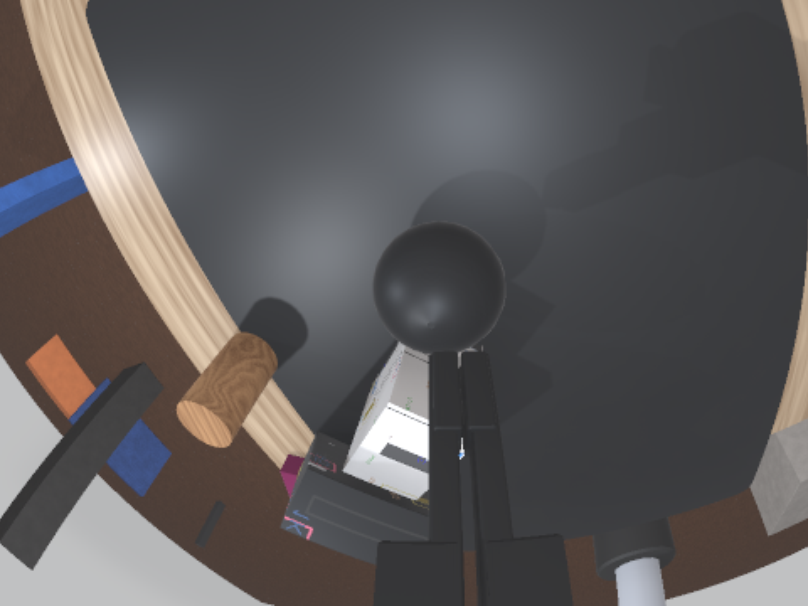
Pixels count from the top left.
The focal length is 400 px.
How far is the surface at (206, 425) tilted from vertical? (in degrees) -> 90
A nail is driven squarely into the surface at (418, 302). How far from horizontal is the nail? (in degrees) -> 69
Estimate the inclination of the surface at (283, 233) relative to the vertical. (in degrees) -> 90
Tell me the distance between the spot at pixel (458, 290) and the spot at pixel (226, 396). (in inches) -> 5.6
